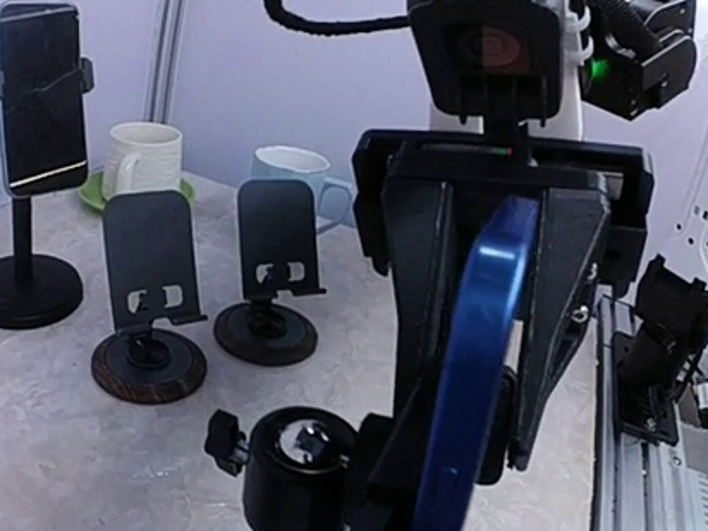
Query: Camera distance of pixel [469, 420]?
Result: about 9 centimeters
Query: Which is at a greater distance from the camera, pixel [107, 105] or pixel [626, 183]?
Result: pixel [107, 105]
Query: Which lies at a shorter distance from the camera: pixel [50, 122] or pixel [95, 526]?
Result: pixel [95, 526]
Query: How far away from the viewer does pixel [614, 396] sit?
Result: about 57 centimeters
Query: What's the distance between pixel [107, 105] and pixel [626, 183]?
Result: about 81 centimeters
